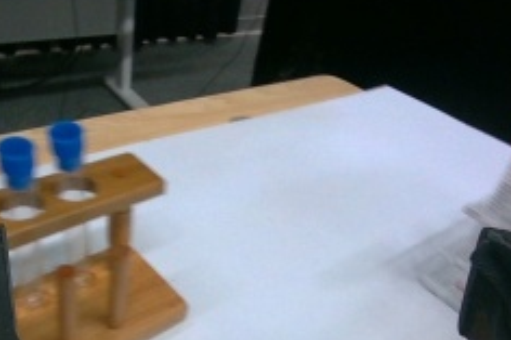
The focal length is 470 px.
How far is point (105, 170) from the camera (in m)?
0.257
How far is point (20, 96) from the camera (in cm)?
179.1
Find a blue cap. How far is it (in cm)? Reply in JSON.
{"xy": [16, 146], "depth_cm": 19.7}
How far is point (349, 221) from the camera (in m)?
0.399
